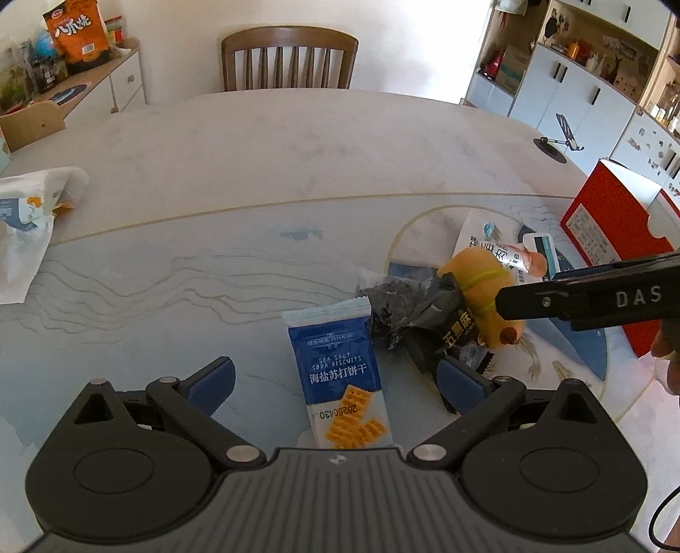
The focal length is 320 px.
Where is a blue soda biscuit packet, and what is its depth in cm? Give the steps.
Location: (331, 337)
Endpoints: (301, 385), (378, 370)
Size in the image = √((378 - 301)² + (385 - 370)²) = 78 px
Real size ≈ 4.2 cm
Depth = focal length · real size / size in the image = 320 · 4.2 / 78 = 17.2 cm
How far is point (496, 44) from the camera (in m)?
2.004
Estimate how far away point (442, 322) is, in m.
0.176
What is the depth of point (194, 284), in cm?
21.7
